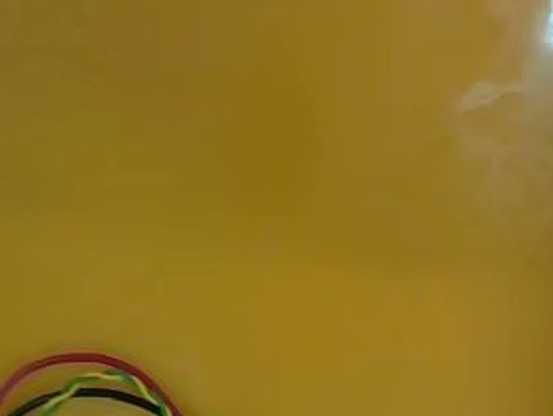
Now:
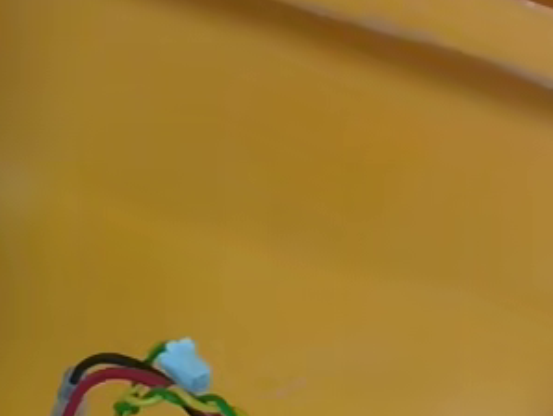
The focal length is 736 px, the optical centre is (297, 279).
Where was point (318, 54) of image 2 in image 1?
out of view
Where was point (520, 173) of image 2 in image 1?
[328, 33]
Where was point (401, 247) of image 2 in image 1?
[159, 189]
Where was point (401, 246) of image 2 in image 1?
[158, 185]
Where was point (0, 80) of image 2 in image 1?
out of view
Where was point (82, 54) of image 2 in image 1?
out of view
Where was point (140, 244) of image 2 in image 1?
out of view
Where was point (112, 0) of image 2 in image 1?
out of view
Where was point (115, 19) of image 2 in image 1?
out of view
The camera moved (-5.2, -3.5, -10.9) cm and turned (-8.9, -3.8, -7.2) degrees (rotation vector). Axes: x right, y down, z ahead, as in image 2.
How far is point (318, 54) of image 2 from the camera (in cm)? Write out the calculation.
Match in image 1: out of view, so can't triangulate
Depth ~ 23.7 cm
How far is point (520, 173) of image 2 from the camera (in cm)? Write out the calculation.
Match in image 1: (328, 33)
Lens distortion: small
Without the rotation = (328, 33) rotated by (8.9, 3.8, 7.2) degrees = (421, -94)
Disparity in y = -94 - 173 = -267 px
Pixels from centre = -94 - 279 = -373 px
Depth = (focal length * move down - pixels from centre * move ahead) / disparity = (736 * (-3.5) - (-373) * (-10.9)) / (-267) = (-2576 - 4065.7) / (-267) = -6641.7 / (-267) = 24.9 cm
